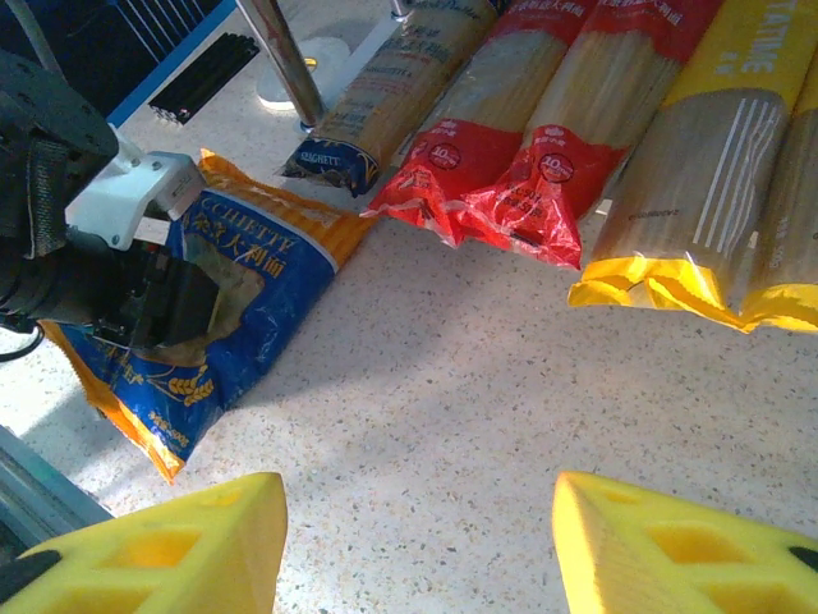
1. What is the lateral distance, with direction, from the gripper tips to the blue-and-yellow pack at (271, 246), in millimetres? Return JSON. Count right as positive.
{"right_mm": -112}
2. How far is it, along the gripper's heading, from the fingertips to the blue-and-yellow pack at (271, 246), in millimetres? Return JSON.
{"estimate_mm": 305}
